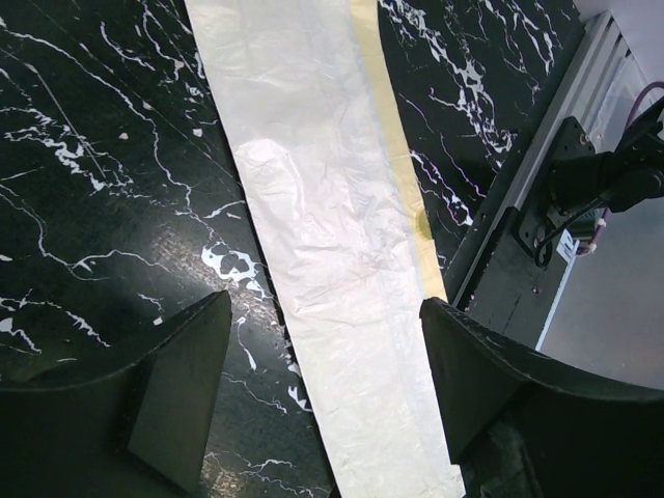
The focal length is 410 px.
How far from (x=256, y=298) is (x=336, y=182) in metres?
0.12

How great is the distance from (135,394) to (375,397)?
307 millimetres

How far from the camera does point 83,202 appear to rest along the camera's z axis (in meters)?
0.25

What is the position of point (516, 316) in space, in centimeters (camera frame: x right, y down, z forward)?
(20.5, 7.2, 45.2)

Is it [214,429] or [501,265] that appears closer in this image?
[214,429]

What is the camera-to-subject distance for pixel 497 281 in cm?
44.1

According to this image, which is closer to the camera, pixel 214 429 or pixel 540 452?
pixel 540 452

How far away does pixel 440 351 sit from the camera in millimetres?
129

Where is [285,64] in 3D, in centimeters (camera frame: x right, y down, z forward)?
(-3.9, -15.3, 32.8)

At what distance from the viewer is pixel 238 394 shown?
0.30 m

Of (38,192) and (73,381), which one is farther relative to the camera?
(38,192)

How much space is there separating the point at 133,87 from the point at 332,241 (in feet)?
0.60

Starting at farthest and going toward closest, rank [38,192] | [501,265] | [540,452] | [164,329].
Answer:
[501,265] → [38,192] → [164,329] → [540,452]

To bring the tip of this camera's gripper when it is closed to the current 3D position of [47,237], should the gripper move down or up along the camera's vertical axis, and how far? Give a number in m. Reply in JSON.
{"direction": "up", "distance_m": 0.029}

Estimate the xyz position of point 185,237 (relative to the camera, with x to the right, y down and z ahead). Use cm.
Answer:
(-10.4, -1.1, 28.4)

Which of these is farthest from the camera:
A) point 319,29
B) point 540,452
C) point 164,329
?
point 319,29

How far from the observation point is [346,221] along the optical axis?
1.149 ft

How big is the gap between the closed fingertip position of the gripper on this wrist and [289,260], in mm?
176

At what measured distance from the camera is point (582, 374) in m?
0.08

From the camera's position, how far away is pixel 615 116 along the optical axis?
0.59 m

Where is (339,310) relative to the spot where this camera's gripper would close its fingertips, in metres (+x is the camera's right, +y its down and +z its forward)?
(0.007, 0.030, 0.194)

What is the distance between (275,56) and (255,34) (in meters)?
0.02

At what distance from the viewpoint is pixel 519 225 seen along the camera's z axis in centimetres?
45.4

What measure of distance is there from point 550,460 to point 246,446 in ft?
0.91

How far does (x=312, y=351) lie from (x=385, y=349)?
0.242 ft

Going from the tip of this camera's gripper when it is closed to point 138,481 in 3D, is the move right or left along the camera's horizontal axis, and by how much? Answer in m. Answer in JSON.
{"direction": "left", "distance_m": 0.037}

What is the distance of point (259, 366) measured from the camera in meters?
0.31
